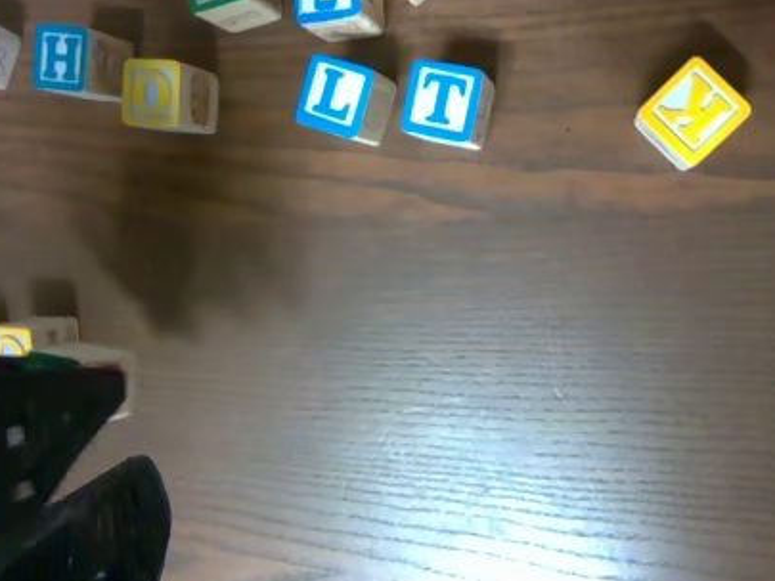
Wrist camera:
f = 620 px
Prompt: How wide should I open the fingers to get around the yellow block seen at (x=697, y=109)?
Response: 3.0 cm.

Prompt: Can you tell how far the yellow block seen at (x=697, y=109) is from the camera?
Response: 22.8 cm.

